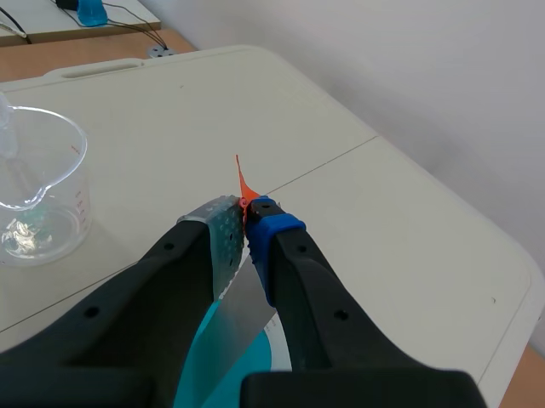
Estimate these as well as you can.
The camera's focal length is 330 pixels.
How far back from the point at (253, 363) is the spot at (479, 128) along the optical axis (cm)? Round it.
My estimate is 29 cm.
What's the camera depth reading for the spot at (362, 279) (cm)? Round it.
The camera is 33 cm from the spot at (362, 279).
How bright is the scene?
Fairly bright and evenly lit
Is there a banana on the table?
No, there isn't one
does the spot at (471, 60) sit closer to the lens than the spot at (401, 345) does
Yes or no?
no
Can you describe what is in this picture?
A black gripper pinches a small orange item above a cream-coloured table, with a clear measuring cup to the left and a teal object partly hidden below.
